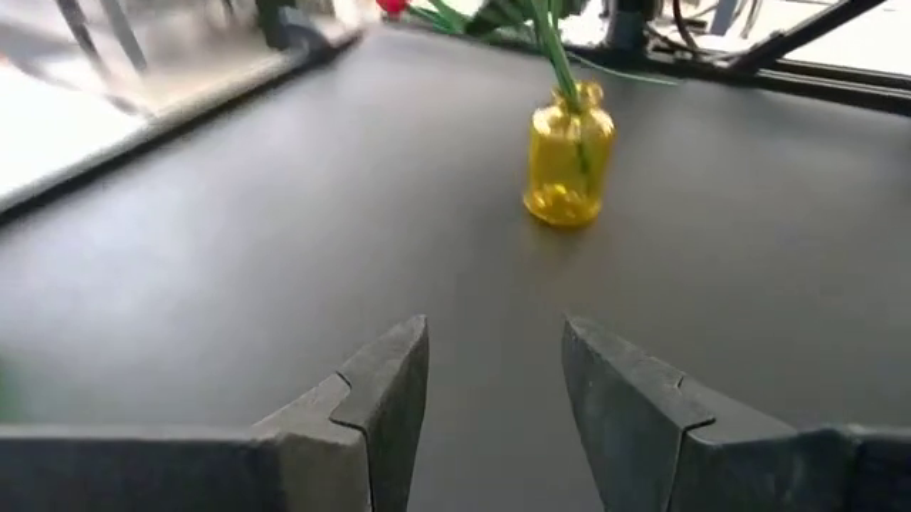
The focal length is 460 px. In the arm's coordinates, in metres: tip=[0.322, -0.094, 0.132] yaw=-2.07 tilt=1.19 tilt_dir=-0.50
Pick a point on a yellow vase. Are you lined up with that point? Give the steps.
Yellow vase: at (570, 157)
Where the gripper would land if it went straight down: below the picture
Offset right in the picture ≈ 0.066 m
Offset up in the picture ≈ 0.222 m
Picture right, in the arm's axes = (cos(yaw), sin(yaw)) = (cos(-2.07), sin(-2.07)) = (-0.479, -0.878)
Picture up, in the arm's axes = (-sin(yaw), cos(yaw)) = (0.878, -0.479)
Move = offset right · picture right + offset up · picture up = 0.066 · (-0.479, -0.878) + 0.222 · (0.878, -0.479) = (0.163, -0.164) m
Goal = tip + move = (0.322, -0.094) + (0.163, -0.164) = (0.485, -0.258) m
Length of the move = √(0.163² + (-0.164)²) = 0.231 m
Lined up (within 0.02 m)? 0.231 ≥ 0.02, so no
